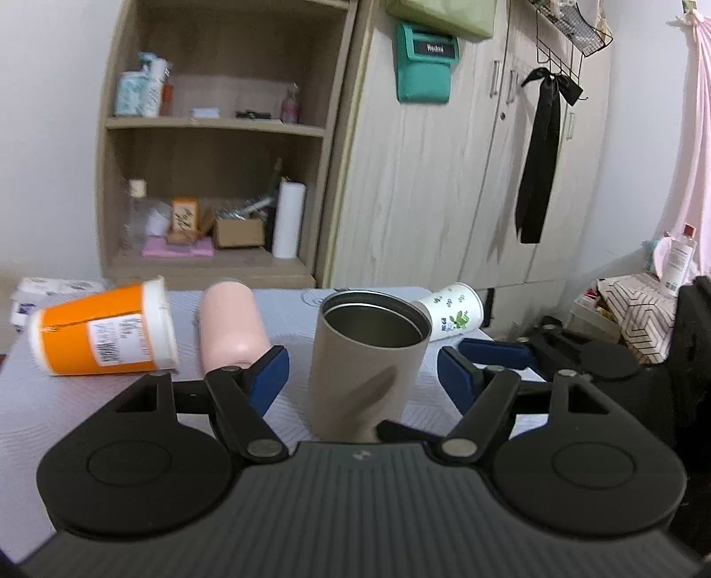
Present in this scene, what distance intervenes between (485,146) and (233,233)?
2.191 feet

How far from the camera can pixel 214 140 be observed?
789 mm

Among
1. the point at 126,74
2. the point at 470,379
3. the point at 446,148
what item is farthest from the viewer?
the point at 446,148

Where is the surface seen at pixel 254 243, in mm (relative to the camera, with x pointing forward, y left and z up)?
(796, 262, 74)

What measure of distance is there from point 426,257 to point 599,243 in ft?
2.99

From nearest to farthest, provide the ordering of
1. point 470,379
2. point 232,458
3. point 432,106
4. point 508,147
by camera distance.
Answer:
1. point 232,458
2. point 470,379
3. point 432,106
4. point 508,147

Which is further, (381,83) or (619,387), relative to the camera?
(381,83)

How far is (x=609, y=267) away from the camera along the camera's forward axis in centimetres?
109.5

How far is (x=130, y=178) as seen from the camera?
2.232ft

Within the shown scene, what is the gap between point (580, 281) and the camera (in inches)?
48.55

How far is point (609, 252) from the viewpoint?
109.8 cm

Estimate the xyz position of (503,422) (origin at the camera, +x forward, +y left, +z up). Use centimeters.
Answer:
(7.0, -3.5, -3.7)

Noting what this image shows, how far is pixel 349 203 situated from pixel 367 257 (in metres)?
0.14

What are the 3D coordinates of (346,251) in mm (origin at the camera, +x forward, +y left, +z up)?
(722, 29, 48)

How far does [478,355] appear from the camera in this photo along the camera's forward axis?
215 mm

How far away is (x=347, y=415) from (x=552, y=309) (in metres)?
1.41

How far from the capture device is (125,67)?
45.8 centimetres

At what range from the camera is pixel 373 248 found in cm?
74.8

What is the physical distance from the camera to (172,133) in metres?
0.72

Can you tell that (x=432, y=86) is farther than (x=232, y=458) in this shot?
Yes

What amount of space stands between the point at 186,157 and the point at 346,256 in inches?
20.49

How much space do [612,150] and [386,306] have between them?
142.1cm

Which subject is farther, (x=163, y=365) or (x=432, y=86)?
(x=432, y=86)
